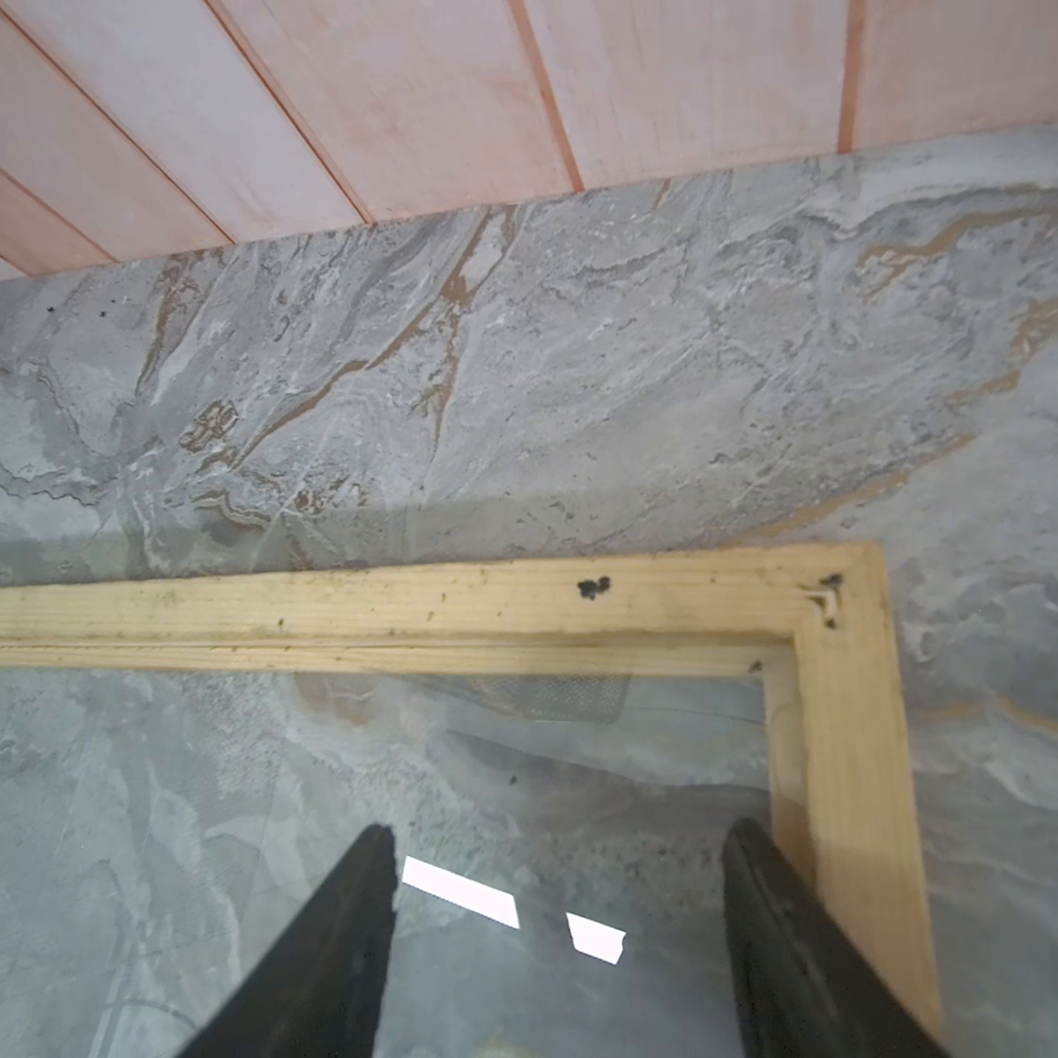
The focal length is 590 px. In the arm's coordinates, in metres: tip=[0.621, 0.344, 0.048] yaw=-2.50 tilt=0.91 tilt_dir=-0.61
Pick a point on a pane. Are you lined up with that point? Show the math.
Pane: at (101, 828)
Where the gripper would land if it went straight down: (599, 839)
Gap right in the image ≈ -0.141 m
Gap up in the image ≈ 0.000 m
Image right, in the arm's axes = (cos(yaw), sin(yaw)) = (cos(-2.50), sin(-2.50)) = (-0.801, -0.598)
Image up, in the arm's axes = (-sin(yaw), cos(yaw)) = (0.598, -0.801)
Move = gap right × image right + gap up × image up = -0.141 × (-0.801, -0.598) + 0.000 × (0.598, -0.801) = (0.113, 0.084) m
Goal = tip + move = (0.621, 0.344) + (0.113, 0.084) = (0.734, 0.428) m
Length of the move = √(0.113² + 0.084²) = 0.141 m
Lined up (within 0.02 m)? 0.141 ≥ 0.02, so no
